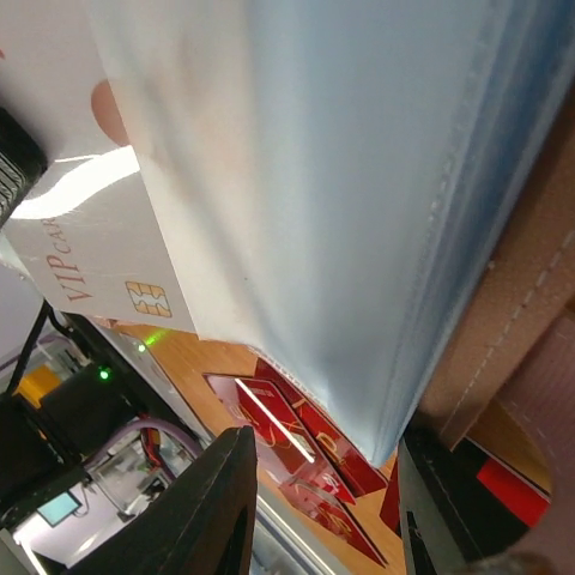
The side-to-side move that centers the gripper on the red VIP card at (361, 476) is 1.0 cm to the right.
For the fingertips to be even with the red VIP card at (361, 476), the arm must advance 3.4 cm.
In the tool frame, the up-or-down offset from the tool line to the red VIP card at (361, 476) is 4.5 cm down.
